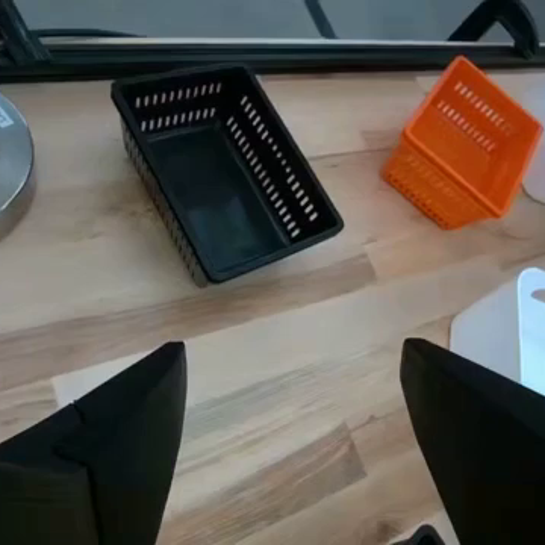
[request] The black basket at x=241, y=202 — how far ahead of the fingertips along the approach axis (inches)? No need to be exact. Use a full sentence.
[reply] In the pointing direction, the distance still to close between the jaws and the black basket at x=241, y=202 is 12 inches.
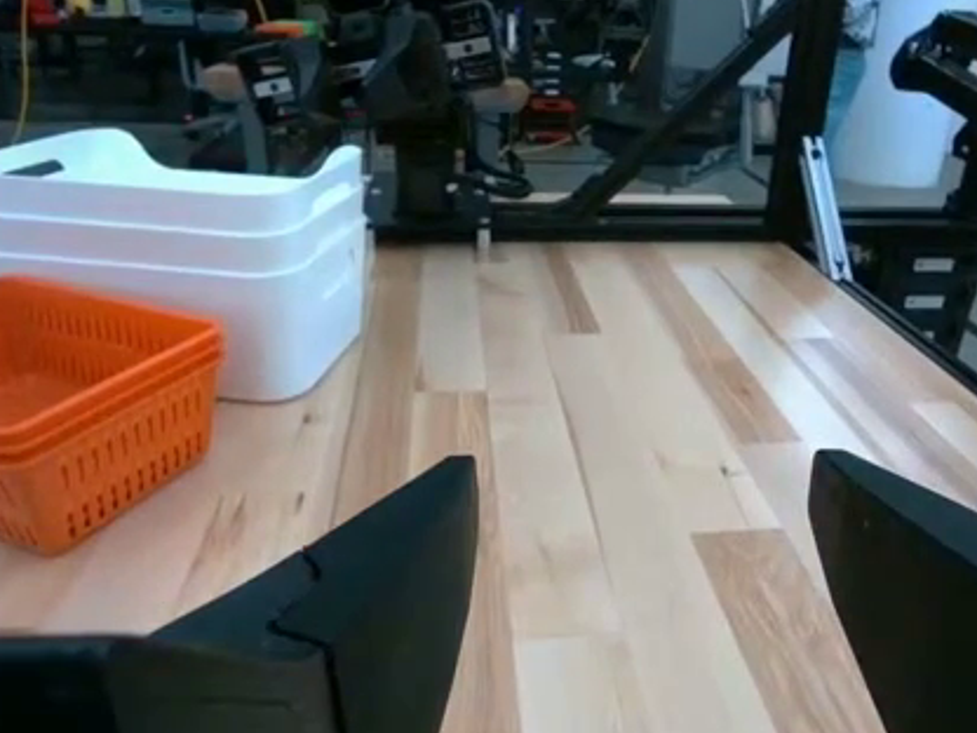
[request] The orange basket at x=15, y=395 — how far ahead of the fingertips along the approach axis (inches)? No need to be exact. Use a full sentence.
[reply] In the pointing direction, the distance still to close between the jaws and the orange basket at x=15, y=395 is 11 inches.
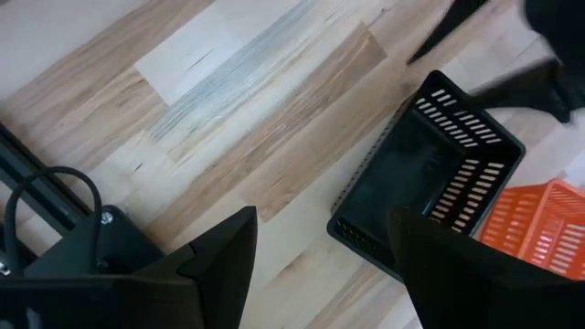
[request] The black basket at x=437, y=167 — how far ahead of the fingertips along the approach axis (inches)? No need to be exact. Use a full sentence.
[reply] In the pointing direction, the distance still to close between the jaws and the black basket at x=437, y=167 is 7 inches.
